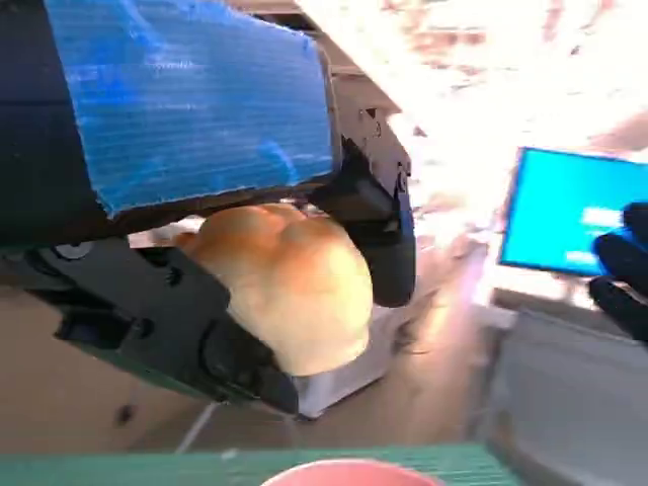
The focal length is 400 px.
proximity winner the surface at <277, 430> vs the surface at <518, 412> = the surface at <518, 412>
the surface at <449, 352> observed depth = 2.8 m
the surface at <42, 314> camera depth = 2.3 m
the surface at <18, 402> z-depth = 1.5 m
range the surface at <449, 352> to the surface at <42, 314> = 2.6 m
the surface at <248, 439> depth from viewpoint = 1.5 m
the surface at <602, 461> distance from lens = 0.9 m
